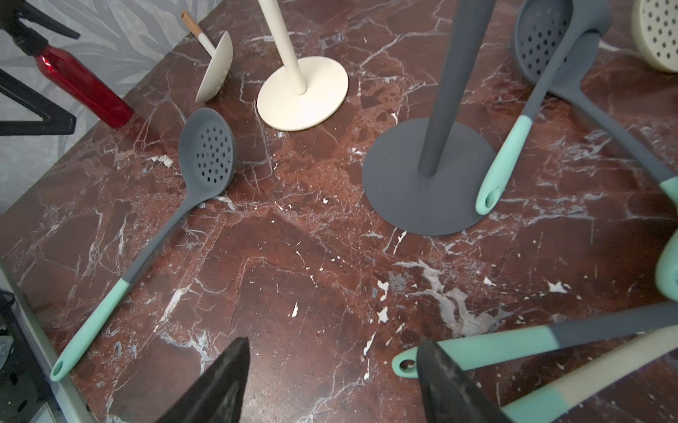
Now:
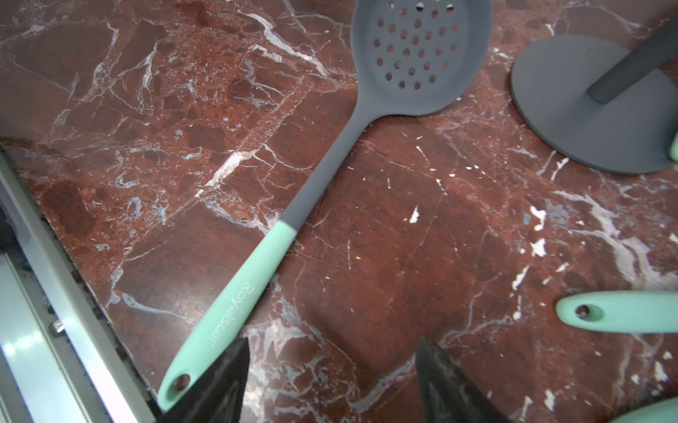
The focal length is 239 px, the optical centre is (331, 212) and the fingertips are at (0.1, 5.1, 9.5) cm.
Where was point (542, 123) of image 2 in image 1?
[383, 207]
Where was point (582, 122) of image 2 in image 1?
[414, 198]
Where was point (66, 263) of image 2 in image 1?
[80, 401]
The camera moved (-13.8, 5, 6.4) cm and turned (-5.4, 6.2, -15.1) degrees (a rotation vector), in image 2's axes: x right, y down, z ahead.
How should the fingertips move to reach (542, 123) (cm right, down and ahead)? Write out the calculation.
Match in image 1: (383, 207)
Lens distortion: small
With the camera's turn undone = (383, 207) rotated by (5.4, -6.2, 15.1) degrees = (359, 195)
Parallax in x = 359 − 542 = -183 px
Pixels from centre = 359 − 331 = 28 px
Depth = (focal length × move right − pixels from centre × move ahead) / parallax = (239 × (-13.8) − 28 × 6.4) / (-183) = (-3298.2 − 179.2) / (-183) = -3477.4 / (-183) = 19.0 cm
Right of the camera ≈ 16.9 cm
Down from the camera ≈ -6.7 cm
Offset = (right, down, depth) − fingertips = (16.9, -6.7, 19.0) − (0.1, 5.1, 9.5) = (16.8, -11.8, 9.5) cm
Between the fingers? no
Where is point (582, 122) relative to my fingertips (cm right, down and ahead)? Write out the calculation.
Match in image 1: (414, 198)
Lens distortion: small
With the camera's turn undone = (414, 198) rotated by (5.4, -6.2, 15.1) degrees = (390, 195)
Parallax in x = 390 − 582 = -192 px
Pixels from centre = 390 − 331 = 59 px
Depth = (focal length × move right − pixels from centre × move ahead) / parallax = (239 × (-13.8) − 59 × 6.4) / (-192) = (-3298.2 − 377.6) / (-192) = -3675.8 / (-192) = 19.1 cm
Right of the camera ≈ 20.2 cm
Down from the camera ≈ -6.8 cm
Offset = (right, down, depth) − fingertips = (20.2, -6.8, 19.1) − (0.1, 5.1, 9.5) = (20.1, -11.9, 9.6) cm
Between the fingers? no
